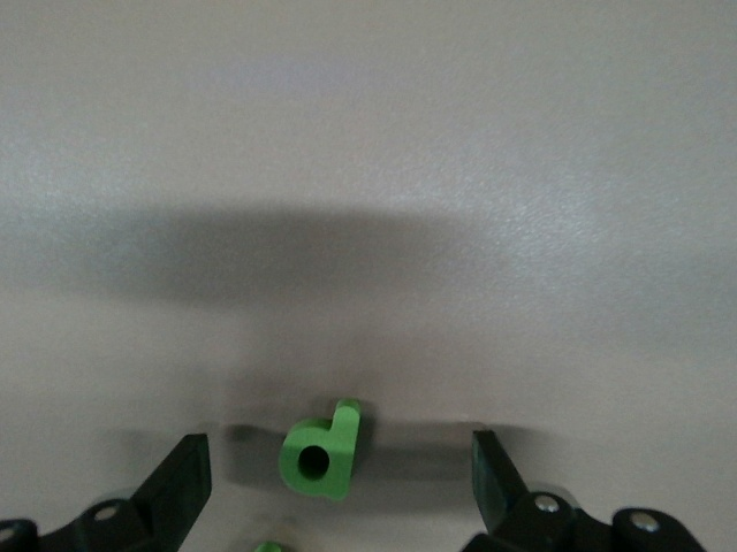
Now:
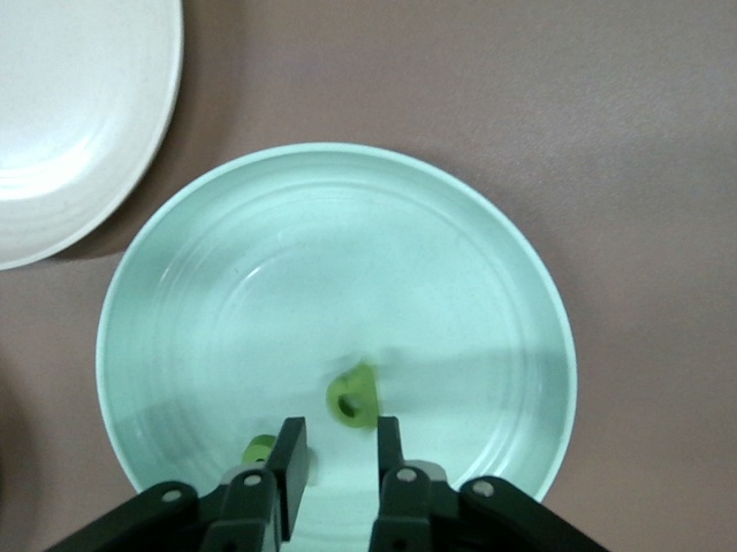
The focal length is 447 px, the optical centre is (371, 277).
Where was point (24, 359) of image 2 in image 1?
out of view
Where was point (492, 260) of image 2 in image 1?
out of view
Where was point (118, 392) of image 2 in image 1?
out of view
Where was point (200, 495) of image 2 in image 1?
on the gripper
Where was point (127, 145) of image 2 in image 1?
out of view
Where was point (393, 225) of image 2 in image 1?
out of view
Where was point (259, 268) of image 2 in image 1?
out of view
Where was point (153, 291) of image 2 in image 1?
out of view
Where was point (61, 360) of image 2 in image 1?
out of view
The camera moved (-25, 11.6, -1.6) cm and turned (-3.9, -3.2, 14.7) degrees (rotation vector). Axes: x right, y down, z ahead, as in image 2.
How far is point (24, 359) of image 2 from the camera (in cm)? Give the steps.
In image 1: out of view, so can't triangulate
Depth by eye: about 22.1 cm
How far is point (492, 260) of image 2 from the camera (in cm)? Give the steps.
In image 1: out of view, so can't triangulate
Depth by eye: about 17.9 cm
